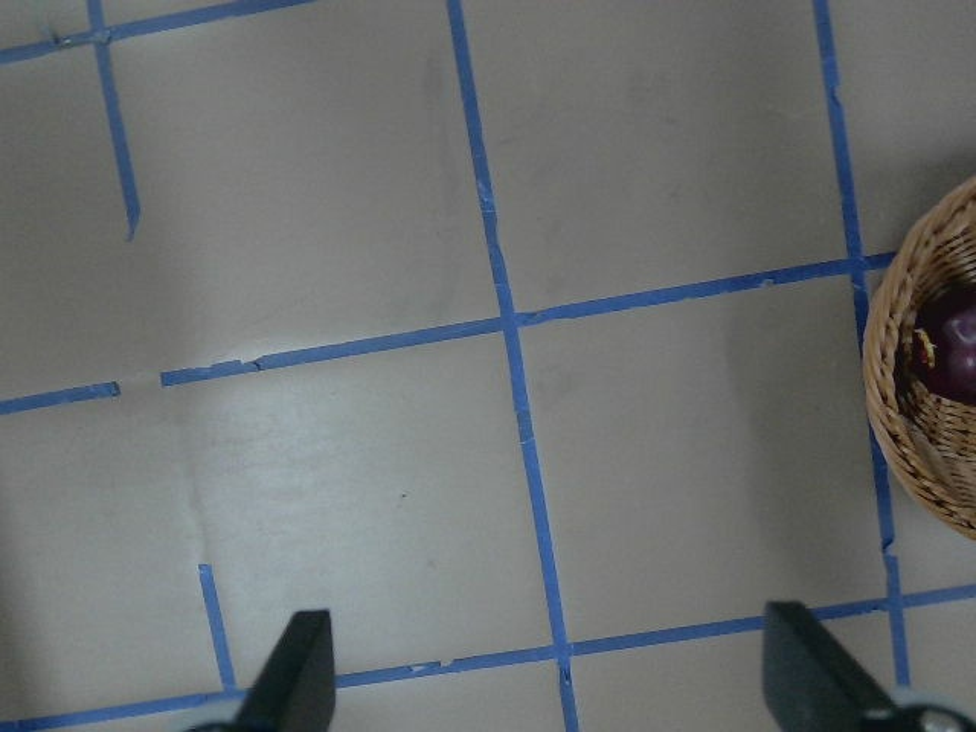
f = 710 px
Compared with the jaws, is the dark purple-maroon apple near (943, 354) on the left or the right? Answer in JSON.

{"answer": "right"}

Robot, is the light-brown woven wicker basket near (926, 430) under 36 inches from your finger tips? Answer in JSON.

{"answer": true}

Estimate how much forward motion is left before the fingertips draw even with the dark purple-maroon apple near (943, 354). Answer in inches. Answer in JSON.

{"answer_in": 11.8}

